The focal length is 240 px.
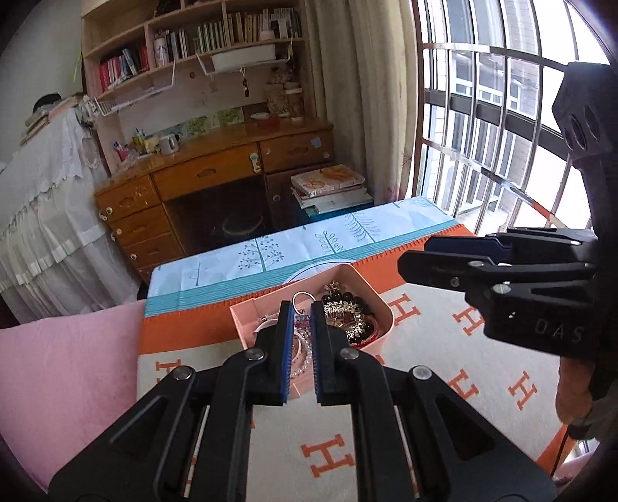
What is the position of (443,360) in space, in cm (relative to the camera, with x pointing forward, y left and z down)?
(23.9, -18.1, 15.4)

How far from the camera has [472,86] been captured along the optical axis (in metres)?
0.48

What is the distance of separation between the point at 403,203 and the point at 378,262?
22.1 centimetres

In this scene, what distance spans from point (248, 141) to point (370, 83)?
552 millimetres

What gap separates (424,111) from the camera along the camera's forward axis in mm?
731

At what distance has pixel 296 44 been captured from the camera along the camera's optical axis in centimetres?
98.2

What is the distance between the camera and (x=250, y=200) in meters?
1.39

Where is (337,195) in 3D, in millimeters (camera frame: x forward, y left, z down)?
(884, -129, -174)

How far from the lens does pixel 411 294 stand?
33.0cm

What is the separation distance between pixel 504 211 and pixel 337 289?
1.91 meters

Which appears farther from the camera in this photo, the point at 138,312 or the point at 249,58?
the point at 249,58

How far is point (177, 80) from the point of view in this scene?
103.7 cm

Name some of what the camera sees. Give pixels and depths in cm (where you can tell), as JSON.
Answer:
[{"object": "silver ring", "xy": [301, 299]}, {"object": "light blue patterned cloth", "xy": [309, 243], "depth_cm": 45.1}, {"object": "orange-and-white H-pattern blanket", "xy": [444, 371], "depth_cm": 22.7}, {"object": "pink jewelry box", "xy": [381, 305], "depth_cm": 28.3}, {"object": "pink sheet", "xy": [66, 367]}, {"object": "wooden desk", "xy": [216, 174], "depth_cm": 96.5}]

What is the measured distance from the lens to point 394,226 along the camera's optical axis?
46.4 cm

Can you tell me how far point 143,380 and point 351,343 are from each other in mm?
306

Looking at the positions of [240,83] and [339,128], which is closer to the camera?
[339,128]

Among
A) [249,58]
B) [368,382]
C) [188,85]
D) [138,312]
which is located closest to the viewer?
[368,382]

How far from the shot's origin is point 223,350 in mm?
292
